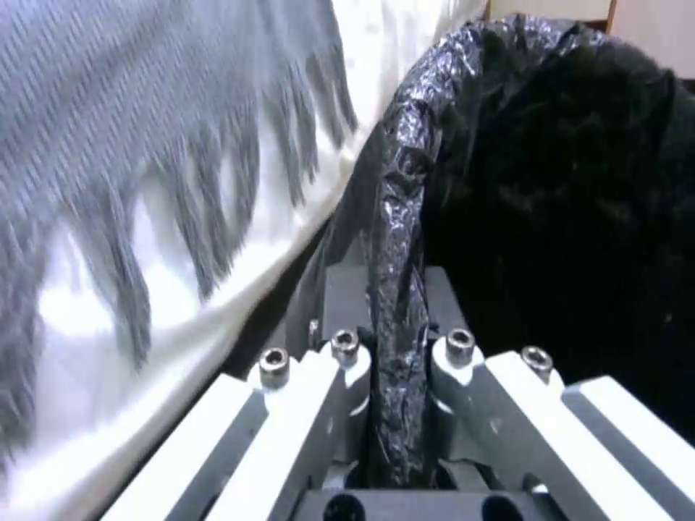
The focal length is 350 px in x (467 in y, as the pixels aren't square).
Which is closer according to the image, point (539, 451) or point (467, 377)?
point (539, 451)

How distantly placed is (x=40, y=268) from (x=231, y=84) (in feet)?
0.583

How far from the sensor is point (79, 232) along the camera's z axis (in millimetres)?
201

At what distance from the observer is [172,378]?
0.259m

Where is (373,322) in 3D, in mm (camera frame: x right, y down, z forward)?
(8, 14, 102)

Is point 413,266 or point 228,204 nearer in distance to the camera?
point 413,266

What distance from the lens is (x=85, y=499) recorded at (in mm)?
210

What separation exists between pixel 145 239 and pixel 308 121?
199mm

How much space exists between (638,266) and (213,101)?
0.977 feet

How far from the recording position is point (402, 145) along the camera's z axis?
112mm

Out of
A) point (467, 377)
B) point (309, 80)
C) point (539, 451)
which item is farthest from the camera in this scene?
point (309, 80)

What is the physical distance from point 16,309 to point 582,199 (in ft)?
0.935

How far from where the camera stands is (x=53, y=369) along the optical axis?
18.7 centimetres

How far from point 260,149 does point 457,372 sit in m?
0.281

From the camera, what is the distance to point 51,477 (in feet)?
0.621

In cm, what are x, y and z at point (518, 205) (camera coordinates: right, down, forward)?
(8.7, -2.1, 17.7)

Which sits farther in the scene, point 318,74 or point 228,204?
point 318,74

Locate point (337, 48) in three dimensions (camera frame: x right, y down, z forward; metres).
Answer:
(-0.011, -0.193, 0.426)

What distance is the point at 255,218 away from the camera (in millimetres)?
324

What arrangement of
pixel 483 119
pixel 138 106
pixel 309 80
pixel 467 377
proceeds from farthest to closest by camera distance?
pixel 309 80, pixel 138 106, pixel 483 119, pixel 467 377

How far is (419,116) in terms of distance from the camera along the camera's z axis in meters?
0.116

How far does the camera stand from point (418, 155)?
0.113m

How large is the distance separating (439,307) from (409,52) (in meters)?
0.607
